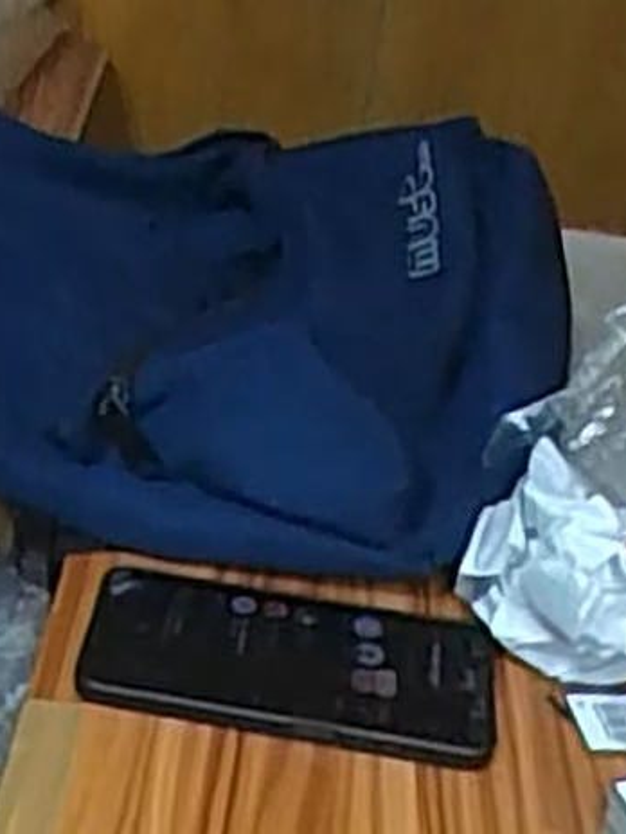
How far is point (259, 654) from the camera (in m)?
0.600
